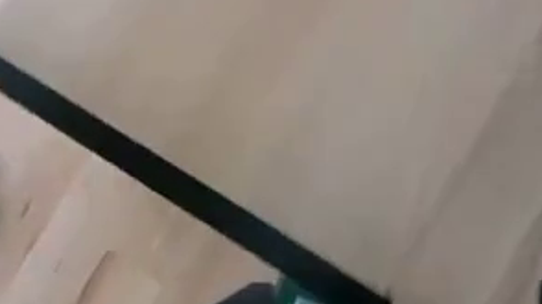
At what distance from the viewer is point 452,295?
0.34 metres

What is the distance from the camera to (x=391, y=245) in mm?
357

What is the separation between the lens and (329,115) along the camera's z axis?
0.38 m

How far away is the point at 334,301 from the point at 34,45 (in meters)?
0.26

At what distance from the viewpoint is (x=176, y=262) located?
1.251 ft

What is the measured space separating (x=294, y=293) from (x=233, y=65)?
0.15 meters

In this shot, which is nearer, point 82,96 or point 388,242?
point 388,242

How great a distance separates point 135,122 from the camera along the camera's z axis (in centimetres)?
40.3

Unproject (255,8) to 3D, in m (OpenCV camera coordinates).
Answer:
(-0.009, -0.093, 0.402)

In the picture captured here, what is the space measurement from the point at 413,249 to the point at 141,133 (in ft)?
0.62

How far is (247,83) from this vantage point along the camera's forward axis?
39.4cm

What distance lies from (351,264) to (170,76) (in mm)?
169

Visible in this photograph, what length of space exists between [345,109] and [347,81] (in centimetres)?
1.8

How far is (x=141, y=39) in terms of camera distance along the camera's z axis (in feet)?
1.35

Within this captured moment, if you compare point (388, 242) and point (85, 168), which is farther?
point (85, 168)

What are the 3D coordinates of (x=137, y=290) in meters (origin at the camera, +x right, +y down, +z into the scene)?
(-0.083, 0.088, 0.383)

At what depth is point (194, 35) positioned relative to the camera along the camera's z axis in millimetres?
406

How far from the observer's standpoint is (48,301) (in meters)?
0.39

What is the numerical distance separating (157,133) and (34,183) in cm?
8.8

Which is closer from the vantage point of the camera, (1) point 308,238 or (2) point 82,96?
(1) point 308,238

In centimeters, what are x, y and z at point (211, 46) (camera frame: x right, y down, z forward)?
(-3.7, -6.7, 40.3)
